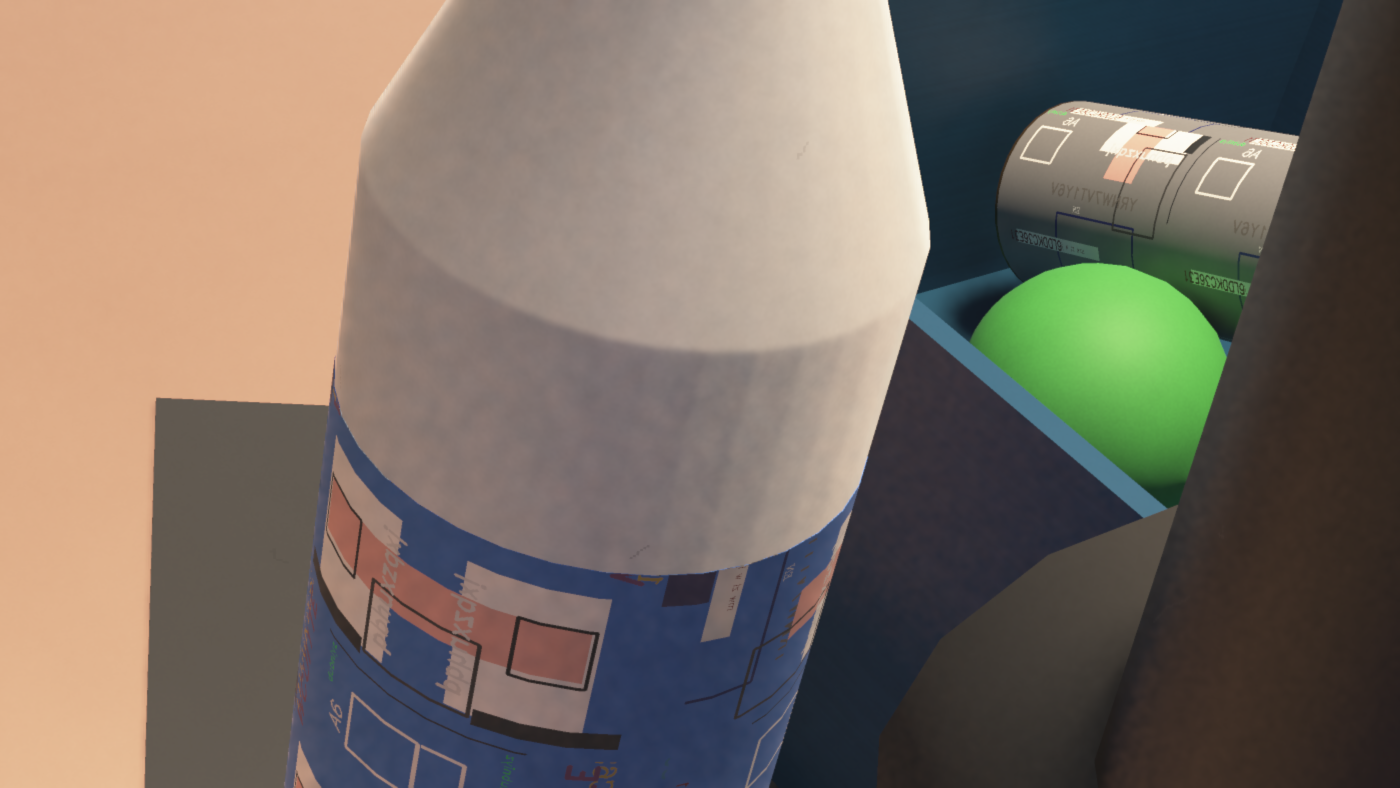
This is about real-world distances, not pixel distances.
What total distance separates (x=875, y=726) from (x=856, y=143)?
19.5 centimetres

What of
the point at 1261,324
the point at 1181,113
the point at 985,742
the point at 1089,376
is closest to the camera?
the point at 1261,324

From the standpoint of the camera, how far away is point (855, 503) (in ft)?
1.40

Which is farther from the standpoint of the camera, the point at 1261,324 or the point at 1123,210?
the point at 1123,210

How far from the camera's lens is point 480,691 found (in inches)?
11.81

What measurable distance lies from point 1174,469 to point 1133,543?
0.28 meters

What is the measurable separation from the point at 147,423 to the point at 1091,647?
342mm

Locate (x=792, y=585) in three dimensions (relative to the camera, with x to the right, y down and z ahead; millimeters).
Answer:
(13, 26, 303)

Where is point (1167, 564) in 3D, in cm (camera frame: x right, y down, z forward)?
(4.4, 1.6, 20.8)

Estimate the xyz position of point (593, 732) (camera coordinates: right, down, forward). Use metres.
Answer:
(-0.014, 0.046, 0.303)

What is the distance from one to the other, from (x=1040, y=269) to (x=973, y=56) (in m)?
0.06

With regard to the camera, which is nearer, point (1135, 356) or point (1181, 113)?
point (1135, 356)

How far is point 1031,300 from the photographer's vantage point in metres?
0.53

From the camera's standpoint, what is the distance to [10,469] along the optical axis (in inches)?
19.95

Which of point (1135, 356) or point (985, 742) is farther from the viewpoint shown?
point (1135, 356)

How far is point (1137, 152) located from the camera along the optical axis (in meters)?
0.56

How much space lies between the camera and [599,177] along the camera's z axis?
0.854 feet

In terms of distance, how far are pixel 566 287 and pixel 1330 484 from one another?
0.356ft

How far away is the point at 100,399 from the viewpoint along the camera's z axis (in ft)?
1.75

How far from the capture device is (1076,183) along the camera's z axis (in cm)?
57.3

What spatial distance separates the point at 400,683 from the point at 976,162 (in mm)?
343

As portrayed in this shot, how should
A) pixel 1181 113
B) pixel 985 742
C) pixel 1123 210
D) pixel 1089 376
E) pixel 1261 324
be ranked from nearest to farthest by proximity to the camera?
pixel 1261 324 → pixel 985 742 → pixel 1089 376 → pixel 1123 210 → pixel 1181 113

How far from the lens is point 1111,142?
572 millimetres
